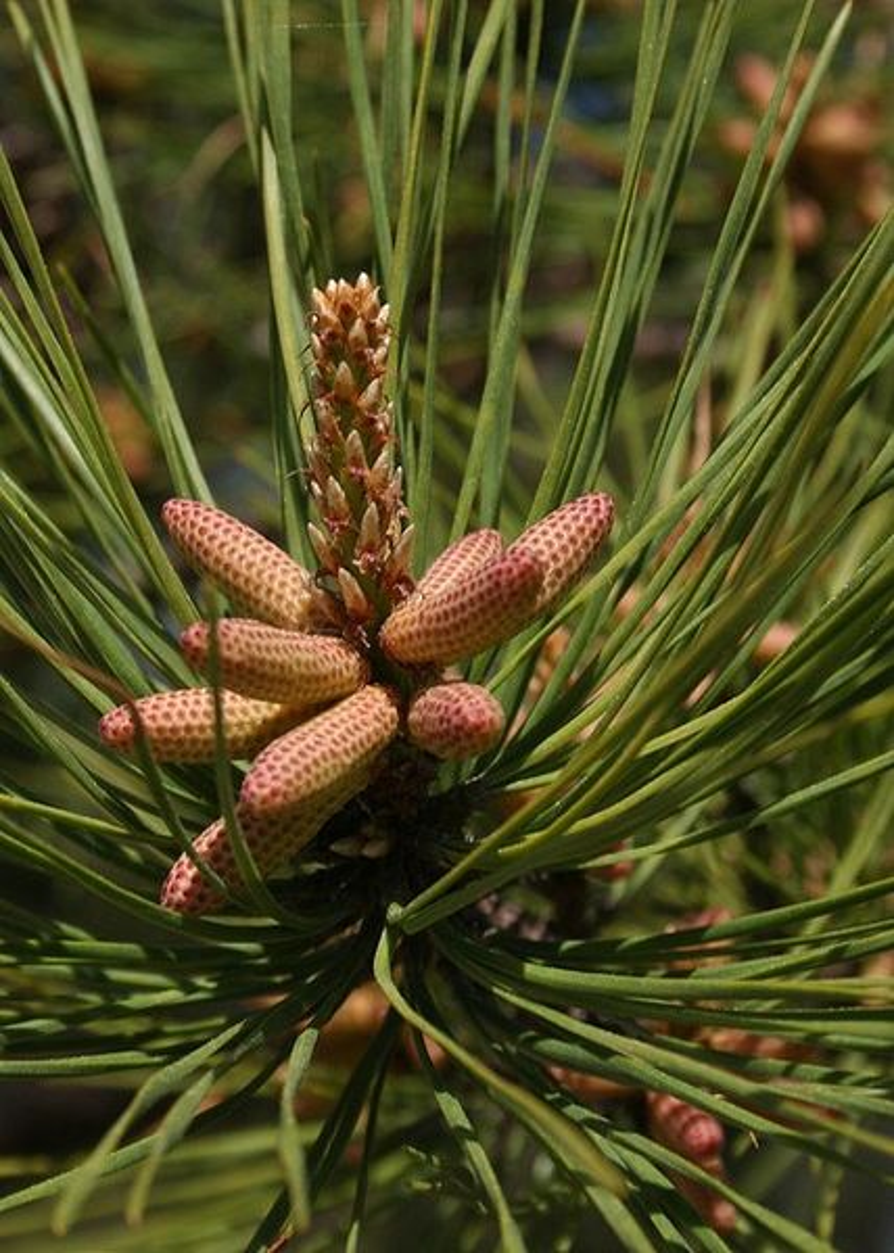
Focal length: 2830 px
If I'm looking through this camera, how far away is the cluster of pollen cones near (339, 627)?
0.34 m
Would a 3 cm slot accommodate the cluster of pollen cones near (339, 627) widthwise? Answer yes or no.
No
